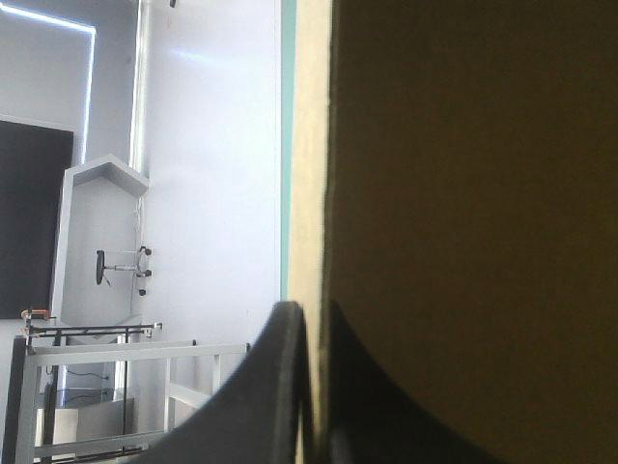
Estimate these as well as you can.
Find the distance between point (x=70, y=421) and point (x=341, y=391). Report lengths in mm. 3206
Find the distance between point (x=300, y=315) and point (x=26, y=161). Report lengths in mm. 3445
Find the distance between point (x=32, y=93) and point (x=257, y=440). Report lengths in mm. 3698
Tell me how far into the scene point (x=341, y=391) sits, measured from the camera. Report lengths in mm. 77
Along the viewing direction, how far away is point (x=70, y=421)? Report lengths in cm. 273.8
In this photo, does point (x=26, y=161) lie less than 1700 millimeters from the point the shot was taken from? No
